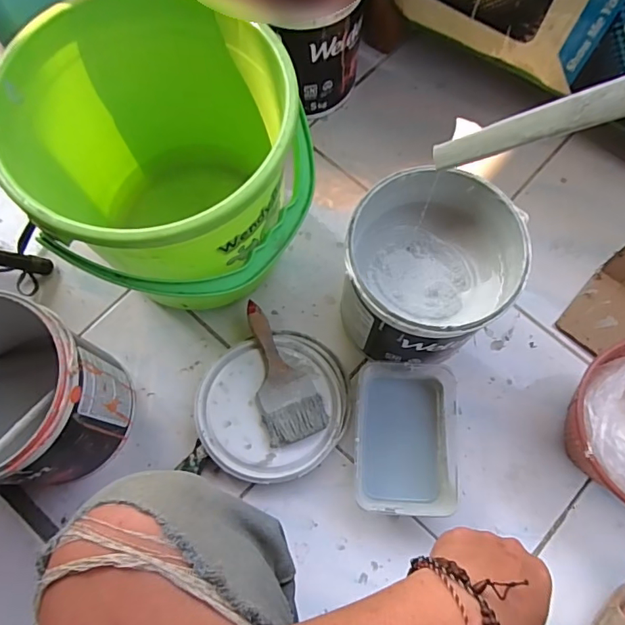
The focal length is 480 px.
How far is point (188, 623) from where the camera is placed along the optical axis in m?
0.254

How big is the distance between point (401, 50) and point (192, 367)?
0.606 metres

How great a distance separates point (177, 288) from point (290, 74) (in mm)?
229

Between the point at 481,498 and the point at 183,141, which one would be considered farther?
the point at 183,141

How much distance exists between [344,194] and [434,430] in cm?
35.9

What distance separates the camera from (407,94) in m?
0.785

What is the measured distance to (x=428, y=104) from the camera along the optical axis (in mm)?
777

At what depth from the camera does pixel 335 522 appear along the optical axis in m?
0.555

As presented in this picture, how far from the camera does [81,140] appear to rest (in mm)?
583

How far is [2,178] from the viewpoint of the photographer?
429mm

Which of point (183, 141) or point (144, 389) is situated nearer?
point (144, 389)

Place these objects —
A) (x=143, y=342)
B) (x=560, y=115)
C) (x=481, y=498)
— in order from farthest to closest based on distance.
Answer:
(x=143, y=342) > (x=481, y=498) > (x=560, y=115)

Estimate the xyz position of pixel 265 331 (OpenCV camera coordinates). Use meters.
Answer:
(-0.059, 0.025, 0.606)

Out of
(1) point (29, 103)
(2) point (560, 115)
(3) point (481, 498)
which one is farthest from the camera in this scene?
(3) point (481, 498)

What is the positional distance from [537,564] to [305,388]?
320 millimetres

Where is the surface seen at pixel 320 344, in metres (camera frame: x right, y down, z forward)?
(0.011, 0.042, 0.621)

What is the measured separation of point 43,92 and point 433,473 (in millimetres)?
595

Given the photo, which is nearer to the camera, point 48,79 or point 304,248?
point 48,79

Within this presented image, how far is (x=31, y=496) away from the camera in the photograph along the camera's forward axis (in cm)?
56.2

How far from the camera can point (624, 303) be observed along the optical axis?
0.639 metres

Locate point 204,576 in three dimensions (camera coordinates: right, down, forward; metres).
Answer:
(-0.061, 0.149, 0.265)

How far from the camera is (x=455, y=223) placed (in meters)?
0.563

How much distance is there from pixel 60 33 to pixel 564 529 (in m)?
0.772
